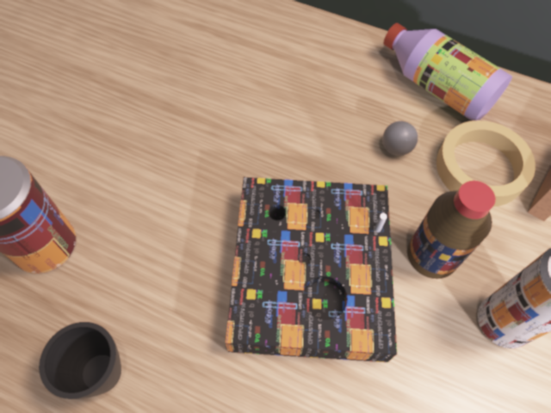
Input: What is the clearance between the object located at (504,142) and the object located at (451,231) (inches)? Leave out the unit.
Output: 2.0
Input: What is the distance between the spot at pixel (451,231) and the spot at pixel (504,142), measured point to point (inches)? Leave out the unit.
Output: 8.1
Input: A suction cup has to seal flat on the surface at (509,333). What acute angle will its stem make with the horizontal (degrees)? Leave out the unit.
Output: 0
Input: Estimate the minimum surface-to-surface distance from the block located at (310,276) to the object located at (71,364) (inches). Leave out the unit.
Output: 3.6
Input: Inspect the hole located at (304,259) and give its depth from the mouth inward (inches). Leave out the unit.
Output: 0.2
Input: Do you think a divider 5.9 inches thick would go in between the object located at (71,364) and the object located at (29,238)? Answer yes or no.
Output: No
